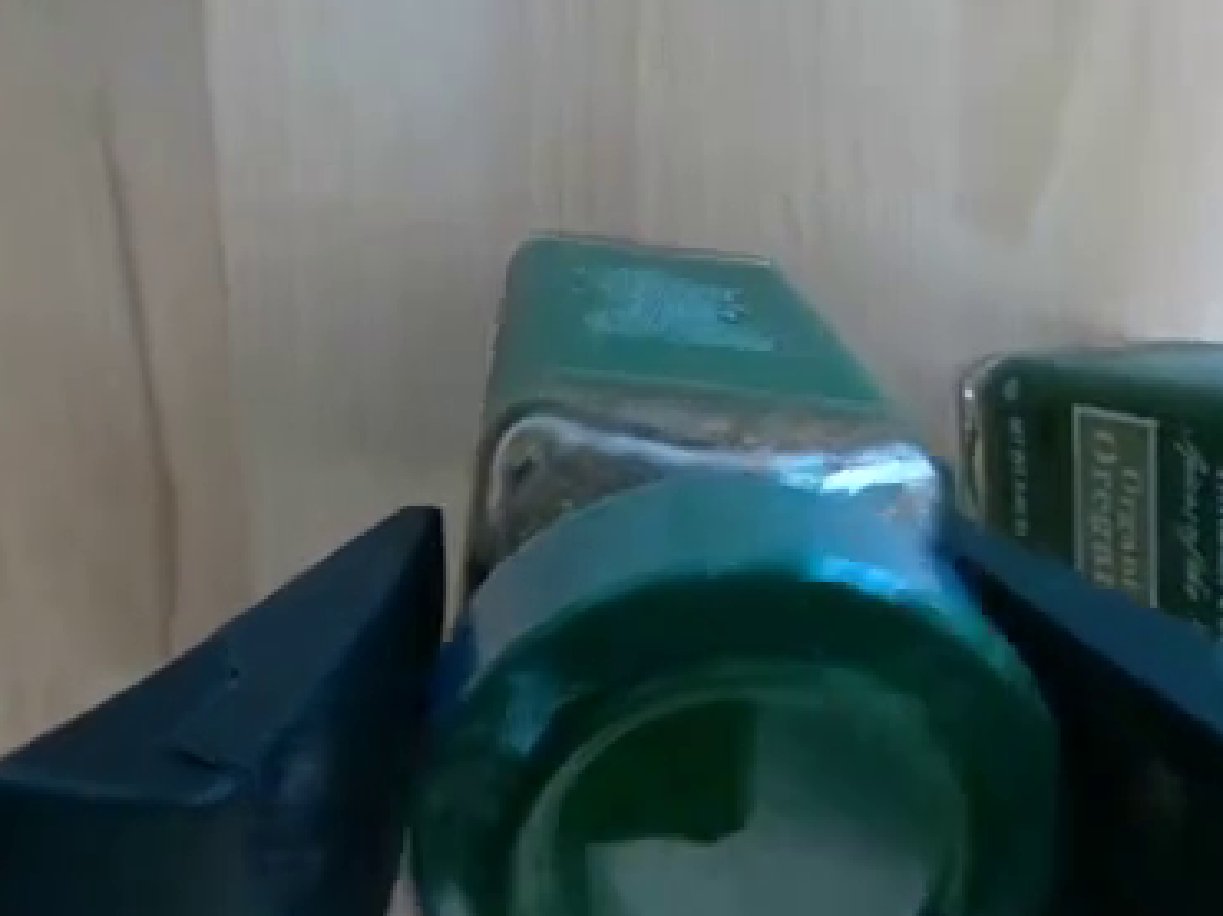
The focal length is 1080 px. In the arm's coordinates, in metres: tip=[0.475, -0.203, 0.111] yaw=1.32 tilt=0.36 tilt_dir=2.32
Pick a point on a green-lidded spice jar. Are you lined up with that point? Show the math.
Green-lidded spice jar: at (745, 765)
Spot straight below the gripper: (681, 550)
Offset right in the image ≈ -0.007 m, ignoring height (the point only appears right of the landing spot because of the viewpoint)
Offset up in the image ≈ -0.006 m
Image right, in the arm's axes = (cos(yaw), sin(yaw)) = (cos(1.32), sin(1.32)) = (0.248, 0.969)
Image up, in the arm's axes = (-sin(yaw), cos(yaw)) = (-0.969, 0.248)
Move = offset right × image right + offset up × image up = -0.007 × (0.248, 0.969) + (-0.006) × (-0.969, 0.248) = (0.004, -0.008) m
New position = tip + move = (0.475, -0.203) + (0.004, -0.008) = (0.479, -0.211) m
Distance to move = √(0.004² + (-0.008)²) = 0.009 m
Lined up (within 0.02 m)? 0.009 < 0.02, so yes
